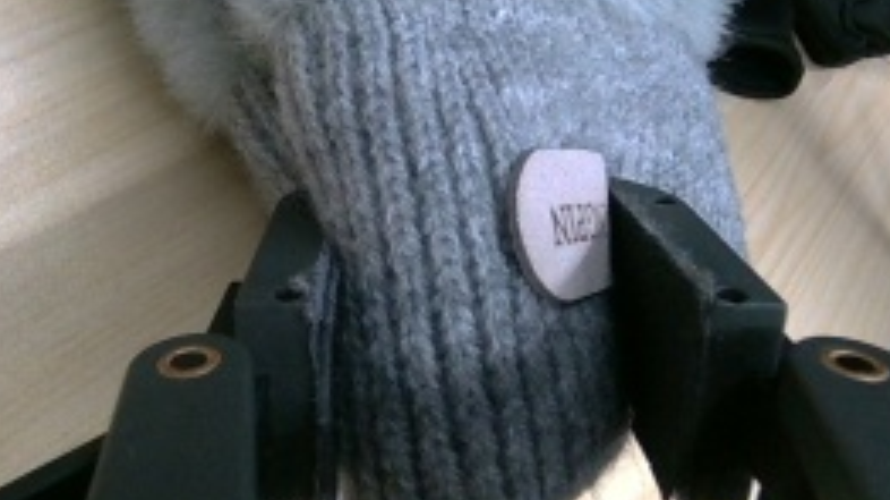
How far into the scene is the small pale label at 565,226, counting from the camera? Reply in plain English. Depth: 0.090 metres.
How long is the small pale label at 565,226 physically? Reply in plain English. Looks like 0.019 metres.
